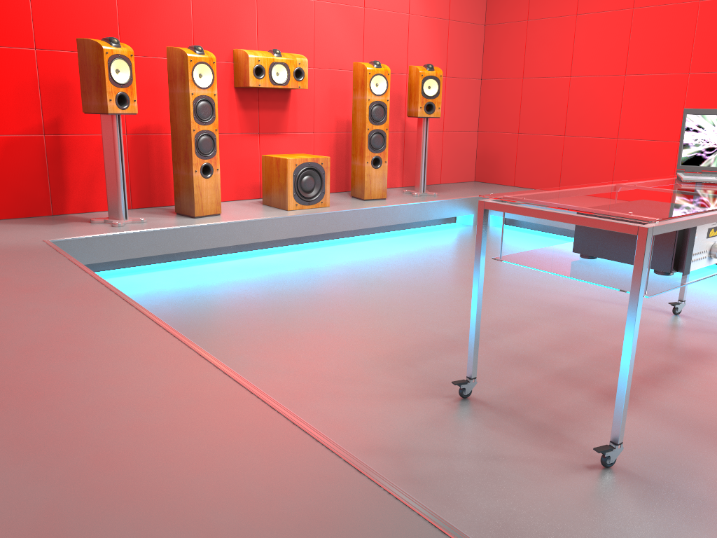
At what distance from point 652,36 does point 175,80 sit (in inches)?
141

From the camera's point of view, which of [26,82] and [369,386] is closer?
[369,386]

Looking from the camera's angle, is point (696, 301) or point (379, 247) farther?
point (379, 247)

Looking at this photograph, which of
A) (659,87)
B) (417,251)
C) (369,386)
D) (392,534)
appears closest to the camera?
(392,534)

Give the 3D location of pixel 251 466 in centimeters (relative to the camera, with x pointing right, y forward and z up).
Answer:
(-21, 124, -39)

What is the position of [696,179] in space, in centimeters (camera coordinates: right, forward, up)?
(131, 241, 35)

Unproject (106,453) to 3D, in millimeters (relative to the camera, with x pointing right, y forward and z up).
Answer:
(-518, 1274, -378)

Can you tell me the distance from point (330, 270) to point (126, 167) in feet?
5.27

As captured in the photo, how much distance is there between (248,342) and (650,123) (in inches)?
153

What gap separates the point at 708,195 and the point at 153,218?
10.1ft

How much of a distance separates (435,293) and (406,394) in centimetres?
123

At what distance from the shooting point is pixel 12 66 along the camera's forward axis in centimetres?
364

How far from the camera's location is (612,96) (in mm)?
5092

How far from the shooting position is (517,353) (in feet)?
8.25

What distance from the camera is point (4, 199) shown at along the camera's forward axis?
3753 mm

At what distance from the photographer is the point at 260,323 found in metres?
2.79

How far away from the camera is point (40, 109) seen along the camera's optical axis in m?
3.77

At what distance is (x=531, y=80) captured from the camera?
567 cm

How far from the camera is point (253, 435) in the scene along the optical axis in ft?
4.45

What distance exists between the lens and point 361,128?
4.77 meters

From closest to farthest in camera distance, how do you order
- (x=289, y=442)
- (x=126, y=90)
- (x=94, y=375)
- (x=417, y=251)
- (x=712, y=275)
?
(x=289, y=442)
(x=94, y=375)
(x=712, y=275)
(x=126, y=90)
(x=417, y=251)

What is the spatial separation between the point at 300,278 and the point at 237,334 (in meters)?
0.94

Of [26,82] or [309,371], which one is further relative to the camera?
[26,82]
